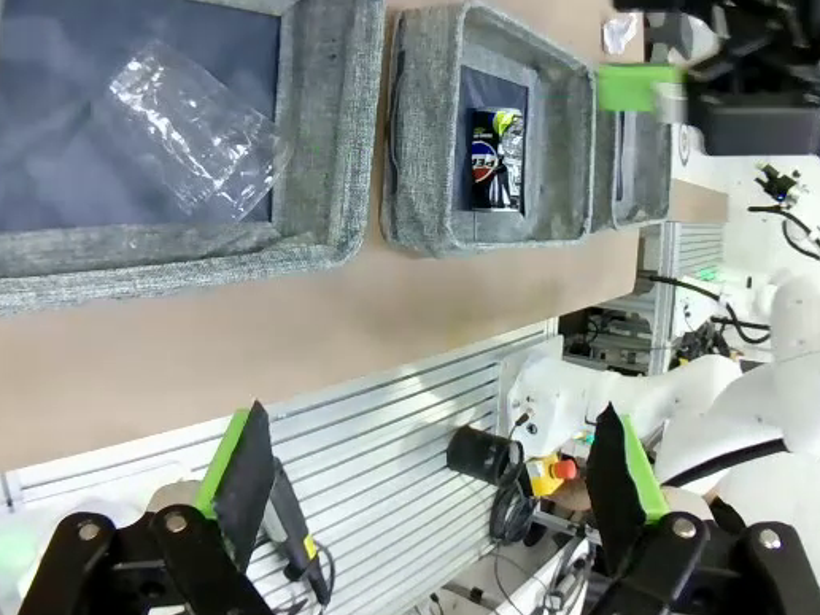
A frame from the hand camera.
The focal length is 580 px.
**Estimate the physical length of the dark can @ 499,129 from the picture. I need it in cm.**
It comes to about 10.6 centimeters.

**How far from the camera would you say the dark can @ 499,129 is? I need it in cm.**
Maybe 57.9 centimeters.

